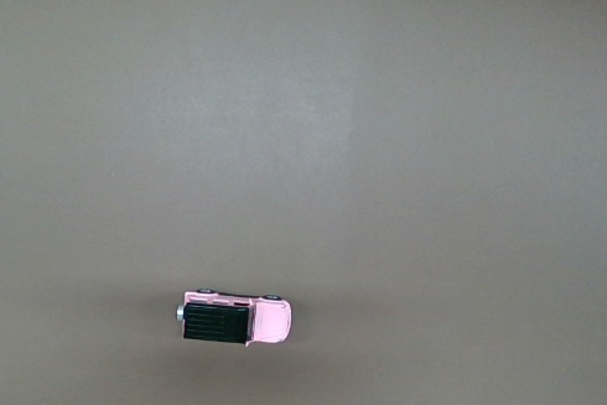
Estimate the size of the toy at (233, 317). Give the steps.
Actual size ~ 12.9 cm
Edges: (177, 312), (290, 322)
Apparent size = sqrt((290 - 177)**2 + (322 - 312)**2) = 113 px
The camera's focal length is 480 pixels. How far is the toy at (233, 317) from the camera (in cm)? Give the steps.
Depth = focal length * actual size / apparent size = 480 * 12.9 / 113 = 54.8 cm
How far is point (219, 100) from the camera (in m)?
0.545
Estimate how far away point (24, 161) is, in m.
0.557
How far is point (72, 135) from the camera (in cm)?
55.2
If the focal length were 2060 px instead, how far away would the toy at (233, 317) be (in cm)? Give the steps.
Depth = focal length * actual size / apparent size = 2060 * 12.9 / 113 = 235.2 cm
